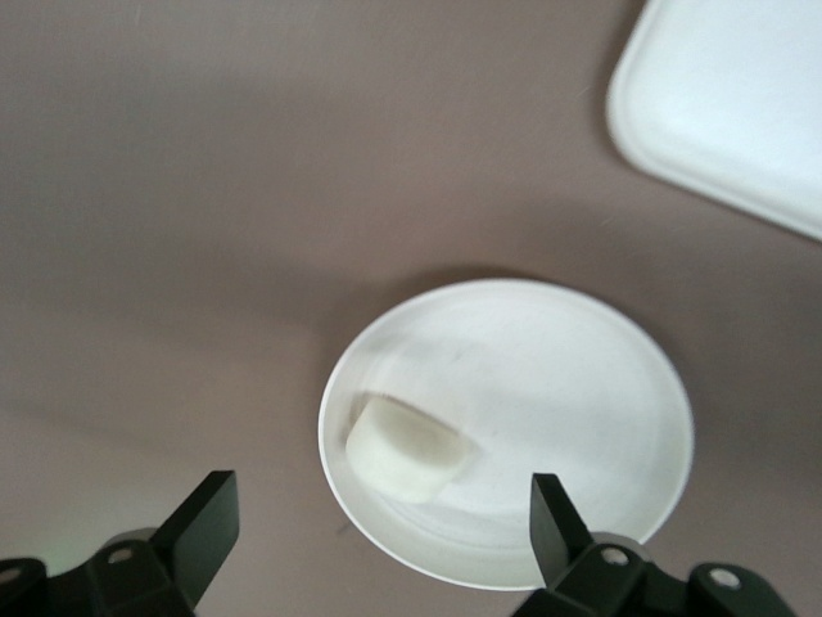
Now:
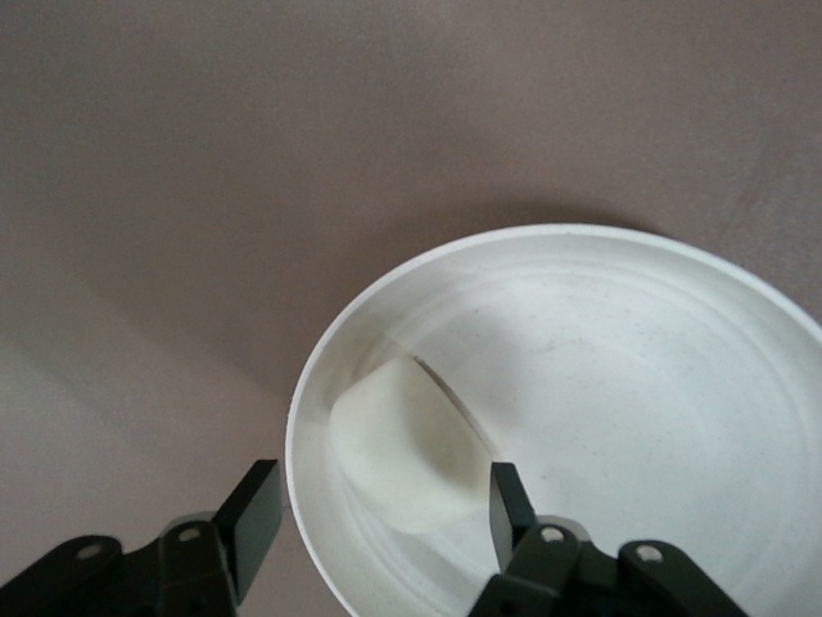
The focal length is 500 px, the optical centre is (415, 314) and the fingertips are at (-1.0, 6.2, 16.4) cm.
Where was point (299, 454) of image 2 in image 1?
[338, 484]
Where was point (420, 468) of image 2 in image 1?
[408, 463]
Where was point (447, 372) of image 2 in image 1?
[406, 394]
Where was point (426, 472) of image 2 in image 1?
[412, 464]
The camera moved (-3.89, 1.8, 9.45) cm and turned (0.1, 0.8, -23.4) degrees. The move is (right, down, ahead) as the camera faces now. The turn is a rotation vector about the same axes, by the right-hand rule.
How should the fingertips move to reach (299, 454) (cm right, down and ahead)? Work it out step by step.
Match in image 1: (338, 484)
Lens distortion: small
Without the rotation = (338, 484) rotated by (-0.1, -0.8, 23.4) degrees = (269, 439)
Disparity in x = 269 - 299 = -30 px
Pixels from centre = 269 - 415 = -146 px
Depth = (focal length * move right - pixels from centre * move ahead) / disparity = (500 * (-3.89) - (-146) * 9.45) / (-30) = (-1945 - (-1379.7)) / (-30) = -565.3 / (-30) = 18.8 cm
Right of the camera = (x - centre x) * depth / focal length = (299 - 415) * 18.8 / 500 = -4.4 cm
Down from the camera = (y - centre y) * depth / focal length = (454 - 314) * 18.8 / 500 = 5.3 cm
From the fingertips = (right, down, depth) - fingertips = (-4.4, 5.3, 18.8) - (-1.0, 6.2, 16.4) = (-3.4, -0.9, 2.4) cm
Would closing now pinch that exact spot? no
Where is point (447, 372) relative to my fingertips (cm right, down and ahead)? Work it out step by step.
Match in image 1: (406, 394)
Lens distortion: small
Without the rotation = (406, 394) rotated by (-0.1, -0.8, 23.4) degrees = (368, 383)
Disparity in x = 368 - 447 = -79 px
Pixels from centre = 368 - 415 = -47 px
Depth = (focal length * move right - pixels from centre * move ahead) / disparity = (500 * (-3.89) - (-47) * 9.45) / (-79) = (-1945 - (-444.15)) / (-79) = -1500.85 / (-79) = 19.0 cm
Right of the camera = (x - centre x) * depth / focal length = (447 - 415) * 19.0 / 500 = 1.2 cm
Down from the camera = (y - centre y) * depth / focal length = (372 - 314) * 19.0 / 500 = 2.2 cm
From the fingertips = (right, down, depth) - fingertips = (1.2, 2.2, 19.0) - (-1.0, 6.2, 16.4) = (2.2, -4.0, 2.6) cm
Would closing now pinch that exact spot? no
